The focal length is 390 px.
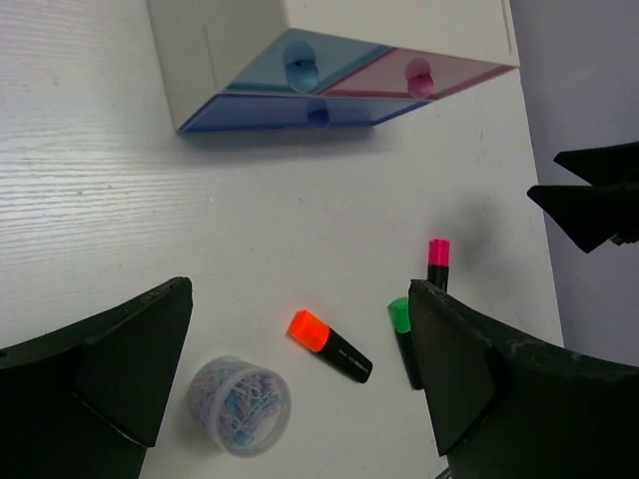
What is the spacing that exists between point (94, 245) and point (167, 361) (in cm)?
17.6

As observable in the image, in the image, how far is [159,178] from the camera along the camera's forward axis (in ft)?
0.966

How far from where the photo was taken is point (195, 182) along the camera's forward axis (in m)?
0.310

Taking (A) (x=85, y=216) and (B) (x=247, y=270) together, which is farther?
(B) (x=247, y=270)

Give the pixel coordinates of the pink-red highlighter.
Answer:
[439, 254]

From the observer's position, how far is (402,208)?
18.00 inches

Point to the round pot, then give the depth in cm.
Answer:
(240, 405), 27.1 cm

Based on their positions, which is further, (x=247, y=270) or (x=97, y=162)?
(x=247, y=270)

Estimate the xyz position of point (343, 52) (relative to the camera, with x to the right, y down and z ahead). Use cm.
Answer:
(1.8, -10.7, 21.8)

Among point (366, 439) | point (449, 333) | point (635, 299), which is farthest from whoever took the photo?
point (635, 299)

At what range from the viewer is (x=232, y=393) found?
26.8 cm

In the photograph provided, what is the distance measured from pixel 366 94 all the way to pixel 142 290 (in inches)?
8.93

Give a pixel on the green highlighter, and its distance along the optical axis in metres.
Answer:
(399,318), 0.424 metres

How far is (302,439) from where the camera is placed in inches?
13.83

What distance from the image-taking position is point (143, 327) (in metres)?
0.109

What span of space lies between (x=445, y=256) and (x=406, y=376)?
149 mm

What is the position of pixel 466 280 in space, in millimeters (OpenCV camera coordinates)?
(208, 51, 525)

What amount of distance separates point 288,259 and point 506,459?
0.288m

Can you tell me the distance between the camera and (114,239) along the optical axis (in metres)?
0.273

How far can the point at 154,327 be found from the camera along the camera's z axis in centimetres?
11.6

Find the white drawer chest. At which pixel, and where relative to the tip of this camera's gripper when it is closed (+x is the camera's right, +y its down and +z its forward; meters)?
(301,61), offset (-0.001, -0.119, 0.070)

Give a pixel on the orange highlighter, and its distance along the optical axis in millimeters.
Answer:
(328, 344), 359 millimeters
